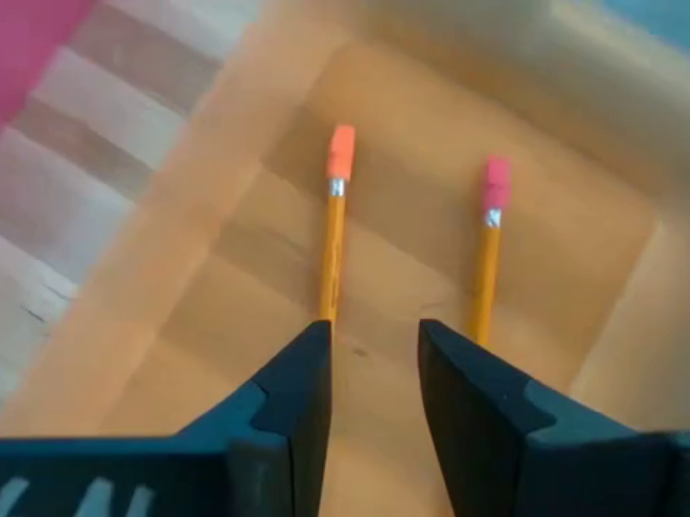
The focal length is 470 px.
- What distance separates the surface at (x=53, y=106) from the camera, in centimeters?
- approximately 20.8 cm
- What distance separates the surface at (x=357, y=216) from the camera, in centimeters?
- approximately 20.8 cm
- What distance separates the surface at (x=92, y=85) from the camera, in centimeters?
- approximately 21.0 cm
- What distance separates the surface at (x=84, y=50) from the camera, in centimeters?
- approximately 21.1 cm
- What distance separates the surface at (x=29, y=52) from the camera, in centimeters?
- approximately 21.0 cm
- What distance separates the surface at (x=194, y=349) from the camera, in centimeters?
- approximately 20.1 cm
